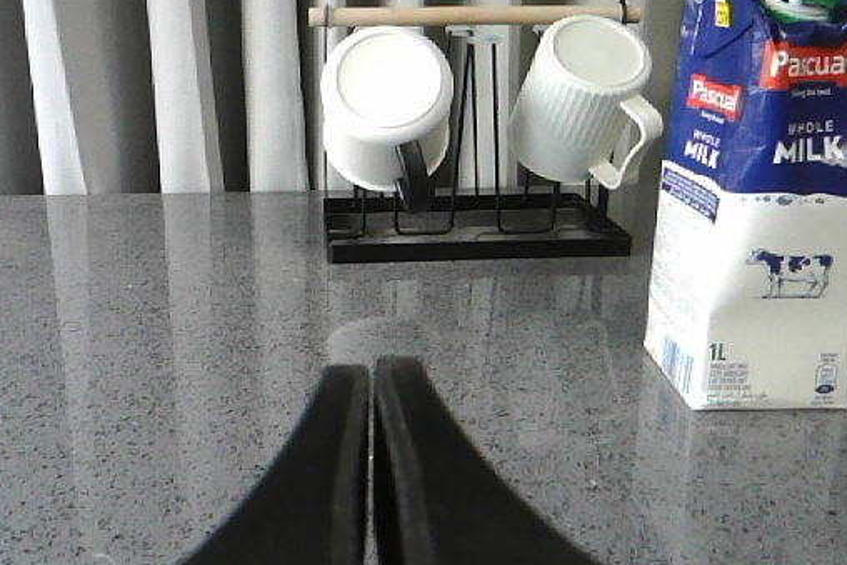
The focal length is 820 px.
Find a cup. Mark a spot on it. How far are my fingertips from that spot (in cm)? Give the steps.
Where the fingertips would meet: pixel (384, 446), depth ≈ 11.6 cm
Cup: pixel (577, 100), depth ≈ 53.9 cm
Forward = object depth - fingertip depth = 53.9 - 11.6 = 42.3 cm
Right of the fingertips ≈ 12.5 cm
Down from the fingertips ≈ -10.7 cm
Straight-line distance = sqrt(forward^2 + right^2 + down^2) = sqrt(42.3^2 + 12.5^2 + (-10.7)^2) = 45.4 cm
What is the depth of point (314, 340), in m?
0.464
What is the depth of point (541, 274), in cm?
56.1
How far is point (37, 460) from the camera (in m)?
0.352
